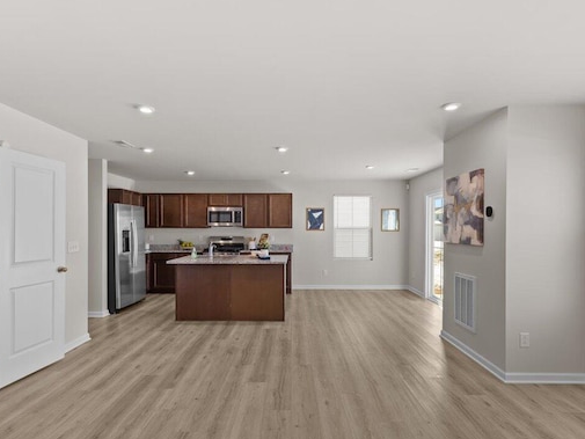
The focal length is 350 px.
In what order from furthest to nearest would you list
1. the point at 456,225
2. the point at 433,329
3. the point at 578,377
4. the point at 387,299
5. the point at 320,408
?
the point at 387,299 → the point at 433,329 → the point at 456,225 → the point at 578,377 → the point at 320,408

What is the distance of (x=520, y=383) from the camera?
319cm

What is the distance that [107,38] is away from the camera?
212cm

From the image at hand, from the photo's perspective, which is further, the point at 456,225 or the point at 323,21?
the point at 456,225

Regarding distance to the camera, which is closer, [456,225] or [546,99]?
[546,99]

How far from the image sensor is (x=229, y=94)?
2984 mm

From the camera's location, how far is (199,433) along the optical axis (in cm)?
237

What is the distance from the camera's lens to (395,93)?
2967mm

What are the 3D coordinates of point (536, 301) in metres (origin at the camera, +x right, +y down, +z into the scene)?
(2.23, 0.75, 3.25)

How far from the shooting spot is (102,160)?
18.5 feet

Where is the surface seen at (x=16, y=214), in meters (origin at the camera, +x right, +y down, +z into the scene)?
(-2.53, -0.04, 3.23)

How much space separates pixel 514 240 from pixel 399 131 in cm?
169

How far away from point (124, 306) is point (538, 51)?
631cm

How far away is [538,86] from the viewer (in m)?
2.85

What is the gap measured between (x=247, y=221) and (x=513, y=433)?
626cm

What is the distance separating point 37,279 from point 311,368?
111 inches

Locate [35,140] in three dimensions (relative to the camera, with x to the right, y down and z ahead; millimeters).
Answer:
(-2656, -810, 3657)

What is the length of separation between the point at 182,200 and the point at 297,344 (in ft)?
15.9

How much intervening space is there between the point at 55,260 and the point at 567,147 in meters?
5.11

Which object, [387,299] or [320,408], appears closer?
[320,408]

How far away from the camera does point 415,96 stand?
120 inches

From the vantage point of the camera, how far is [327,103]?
3.21 m

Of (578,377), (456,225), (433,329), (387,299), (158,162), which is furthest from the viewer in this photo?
(387,299)
